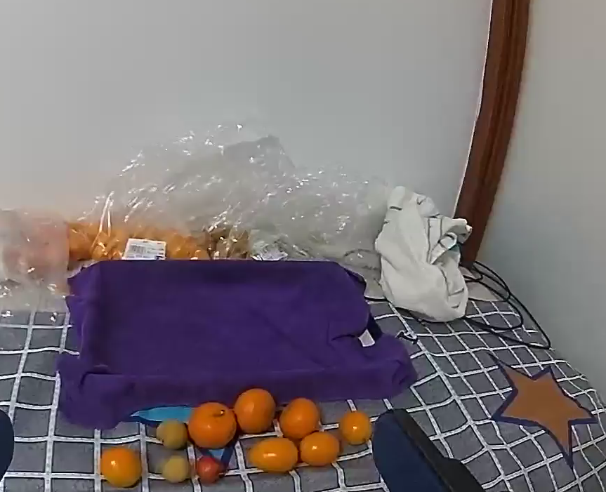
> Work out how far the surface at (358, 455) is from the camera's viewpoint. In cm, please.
37.4 centimeters
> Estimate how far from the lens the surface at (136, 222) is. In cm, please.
58.8 centimeters
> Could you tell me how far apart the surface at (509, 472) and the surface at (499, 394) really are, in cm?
12.3 centimeters
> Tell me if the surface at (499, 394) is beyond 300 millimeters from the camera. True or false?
true
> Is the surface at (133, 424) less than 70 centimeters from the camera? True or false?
true
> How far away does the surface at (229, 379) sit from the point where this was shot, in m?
0.381 meters
